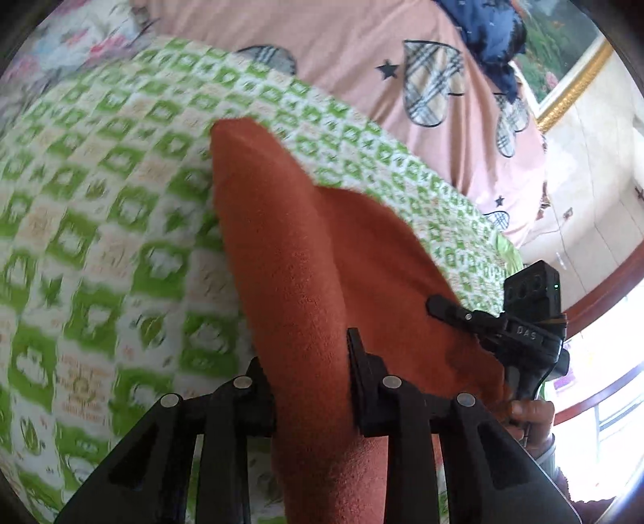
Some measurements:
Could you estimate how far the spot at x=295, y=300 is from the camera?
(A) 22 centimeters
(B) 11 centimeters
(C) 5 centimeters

B

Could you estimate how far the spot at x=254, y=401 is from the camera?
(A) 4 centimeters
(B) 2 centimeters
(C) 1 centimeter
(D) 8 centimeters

D

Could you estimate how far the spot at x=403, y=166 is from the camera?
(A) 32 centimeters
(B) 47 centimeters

B

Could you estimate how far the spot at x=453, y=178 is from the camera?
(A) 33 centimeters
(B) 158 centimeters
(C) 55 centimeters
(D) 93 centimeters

C

